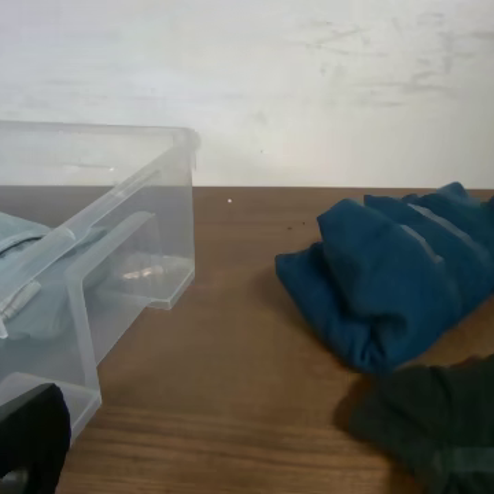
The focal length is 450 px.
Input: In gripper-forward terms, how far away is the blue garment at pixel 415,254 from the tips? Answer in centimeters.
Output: 20.4 cm.
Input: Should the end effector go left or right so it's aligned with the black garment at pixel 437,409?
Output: Right.
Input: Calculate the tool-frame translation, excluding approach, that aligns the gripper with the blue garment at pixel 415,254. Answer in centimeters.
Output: 9.2 cm to the right / 6.1 cm down.
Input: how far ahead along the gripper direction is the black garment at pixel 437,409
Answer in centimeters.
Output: 12.2 cm.
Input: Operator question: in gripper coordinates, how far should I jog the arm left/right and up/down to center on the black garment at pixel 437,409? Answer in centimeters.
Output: 9.1 cm to the right / 12.1 cm down.
